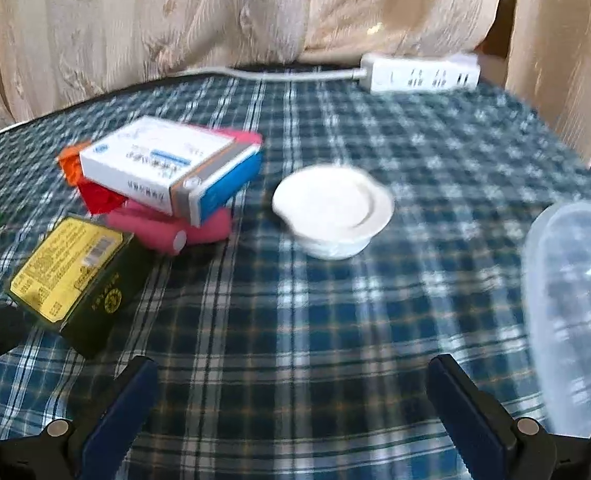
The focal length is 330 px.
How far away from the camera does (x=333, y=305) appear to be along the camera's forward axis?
15.6 cm

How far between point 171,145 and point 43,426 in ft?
0.570

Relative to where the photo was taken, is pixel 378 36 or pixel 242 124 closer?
pixel 242 124

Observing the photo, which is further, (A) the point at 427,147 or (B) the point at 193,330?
(A) the point at 427,147

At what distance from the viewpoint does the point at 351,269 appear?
171 mm

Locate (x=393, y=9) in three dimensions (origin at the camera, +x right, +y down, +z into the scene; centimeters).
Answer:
(13.4, -32.2, 35.1)

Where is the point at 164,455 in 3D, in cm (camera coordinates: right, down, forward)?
(-5.5, 8.8, 10.4)

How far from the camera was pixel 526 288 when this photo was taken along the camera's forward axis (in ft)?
0.395

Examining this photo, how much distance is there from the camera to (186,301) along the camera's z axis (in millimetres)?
159

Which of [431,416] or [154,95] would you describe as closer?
[431,416]

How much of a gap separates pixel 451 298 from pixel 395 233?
5.3 centimetres

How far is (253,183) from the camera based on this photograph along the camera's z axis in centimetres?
22.8

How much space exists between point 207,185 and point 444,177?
6.96 inches

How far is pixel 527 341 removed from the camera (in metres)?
0.132

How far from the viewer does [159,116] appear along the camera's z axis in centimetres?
33.7

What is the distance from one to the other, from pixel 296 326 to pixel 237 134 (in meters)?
0.149

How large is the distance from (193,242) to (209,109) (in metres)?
0.223

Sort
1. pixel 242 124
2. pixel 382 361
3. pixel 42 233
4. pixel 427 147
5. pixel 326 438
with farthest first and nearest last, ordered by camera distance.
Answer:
pixel 242 124
pixel 427 147
pixel 42 233
pixel 382 361
pixel 326 438

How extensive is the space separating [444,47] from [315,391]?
1.335 ft

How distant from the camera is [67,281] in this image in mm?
130

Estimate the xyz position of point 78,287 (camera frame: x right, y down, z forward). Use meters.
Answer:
(-0.103, 0.020, 0.128)

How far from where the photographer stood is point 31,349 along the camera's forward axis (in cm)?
13.4

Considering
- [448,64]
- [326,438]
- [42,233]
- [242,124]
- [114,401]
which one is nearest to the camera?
[114,401]
